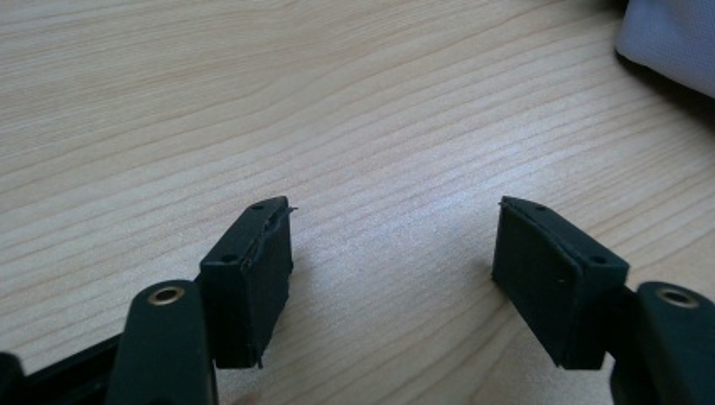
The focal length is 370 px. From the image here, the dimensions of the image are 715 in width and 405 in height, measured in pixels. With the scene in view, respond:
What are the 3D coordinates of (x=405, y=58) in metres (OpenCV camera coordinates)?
(0.021, -0.061, 0.156)

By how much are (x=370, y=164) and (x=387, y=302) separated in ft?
0.158

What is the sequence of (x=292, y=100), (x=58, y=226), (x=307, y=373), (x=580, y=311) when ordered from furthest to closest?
(x=292, y=100) → (x=58, y=226) → (x=307, y=373) → (x=580, y=311)

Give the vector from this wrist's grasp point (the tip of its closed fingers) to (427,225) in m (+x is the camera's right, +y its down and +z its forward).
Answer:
(0.012, 0.001, 0.003)

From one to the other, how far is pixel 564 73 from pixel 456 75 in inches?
1.81

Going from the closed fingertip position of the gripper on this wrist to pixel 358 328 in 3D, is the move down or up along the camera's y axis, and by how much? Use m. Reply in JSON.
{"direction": "down", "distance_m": 0.028}

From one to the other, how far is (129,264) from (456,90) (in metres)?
0.131

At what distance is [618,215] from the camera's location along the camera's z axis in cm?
11.9

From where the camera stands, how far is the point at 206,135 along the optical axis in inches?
5.26

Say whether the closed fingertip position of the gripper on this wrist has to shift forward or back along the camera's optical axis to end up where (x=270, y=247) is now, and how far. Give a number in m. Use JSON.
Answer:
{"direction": "back", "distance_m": 0.034}

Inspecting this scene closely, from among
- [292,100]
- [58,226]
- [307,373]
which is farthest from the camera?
[292,100]

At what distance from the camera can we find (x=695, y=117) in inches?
5.54

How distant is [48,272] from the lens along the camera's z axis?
0.107 m

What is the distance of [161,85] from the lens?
0.481 feet

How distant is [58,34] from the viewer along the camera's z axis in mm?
162

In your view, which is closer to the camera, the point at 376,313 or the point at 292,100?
the point at 376,313

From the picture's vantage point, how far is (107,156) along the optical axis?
128 millimetres

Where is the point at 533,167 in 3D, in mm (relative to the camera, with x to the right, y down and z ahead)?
(62, -12, 128)

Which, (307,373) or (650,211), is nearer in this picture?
(307,373)

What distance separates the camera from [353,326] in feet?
0.329

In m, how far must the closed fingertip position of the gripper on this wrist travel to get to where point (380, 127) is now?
0.042

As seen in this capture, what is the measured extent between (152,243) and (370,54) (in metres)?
0.112

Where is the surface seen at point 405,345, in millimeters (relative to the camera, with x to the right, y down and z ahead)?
(13, 38, 98)

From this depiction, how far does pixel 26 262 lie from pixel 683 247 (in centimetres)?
20.1

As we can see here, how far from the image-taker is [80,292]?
4.09 inches
